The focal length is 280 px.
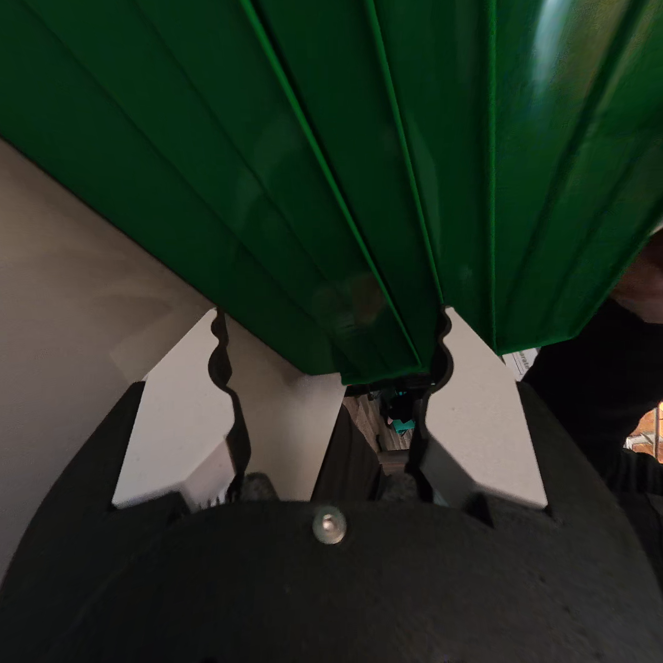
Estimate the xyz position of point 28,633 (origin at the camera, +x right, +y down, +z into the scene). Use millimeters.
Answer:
(-45, 44, 41)

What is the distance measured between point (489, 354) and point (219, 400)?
88mm

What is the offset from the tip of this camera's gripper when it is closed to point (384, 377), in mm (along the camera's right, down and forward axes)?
(43, 53, 75)

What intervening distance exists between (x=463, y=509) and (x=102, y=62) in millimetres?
152

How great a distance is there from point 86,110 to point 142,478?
11.5 centimetres

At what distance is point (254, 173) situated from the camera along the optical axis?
0.332 ft

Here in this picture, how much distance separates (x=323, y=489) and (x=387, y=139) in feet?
0.857

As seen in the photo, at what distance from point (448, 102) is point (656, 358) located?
276 millimetres

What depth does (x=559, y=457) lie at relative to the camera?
0.210 feet

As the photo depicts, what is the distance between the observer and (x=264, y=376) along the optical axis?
0.665 feet

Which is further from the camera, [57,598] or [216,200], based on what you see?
[216,200]

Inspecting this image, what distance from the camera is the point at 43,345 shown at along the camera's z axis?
95 millimetres

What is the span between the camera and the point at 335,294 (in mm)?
151

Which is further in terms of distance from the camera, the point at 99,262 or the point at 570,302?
the point at 570,302

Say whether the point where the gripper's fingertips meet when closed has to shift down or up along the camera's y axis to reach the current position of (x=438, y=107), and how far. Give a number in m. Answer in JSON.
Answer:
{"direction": "up", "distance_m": 0.052}

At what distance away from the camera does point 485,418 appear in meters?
0.073

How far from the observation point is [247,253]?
0.134m

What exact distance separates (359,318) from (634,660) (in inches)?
5.58

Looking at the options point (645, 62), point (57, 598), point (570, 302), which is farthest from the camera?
point (570, 302)

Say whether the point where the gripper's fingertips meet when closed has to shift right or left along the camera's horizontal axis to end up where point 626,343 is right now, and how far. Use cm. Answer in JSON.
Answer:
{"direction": "right", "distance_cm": 24.0}

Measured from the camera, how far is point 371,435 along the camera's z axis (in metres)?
2.600

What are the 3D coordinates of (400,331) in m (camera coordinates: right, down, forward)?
(0.043, 0.000, 0.173)

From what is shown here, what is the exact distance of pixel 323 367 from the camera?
0.754 ft

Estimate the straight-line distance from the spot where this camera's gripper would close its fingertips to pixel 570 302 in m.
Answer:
0.138

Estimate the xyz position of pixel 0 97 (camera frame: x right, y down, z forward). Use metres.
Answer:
(-0.107, -0.075, 0.090)

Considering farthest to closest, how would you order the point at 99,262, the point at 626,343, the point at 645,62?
the point at 626,343, the point at 99,262, the point at 645,62

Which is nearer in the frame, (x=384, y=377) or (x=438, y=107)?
(x=438, y=107)
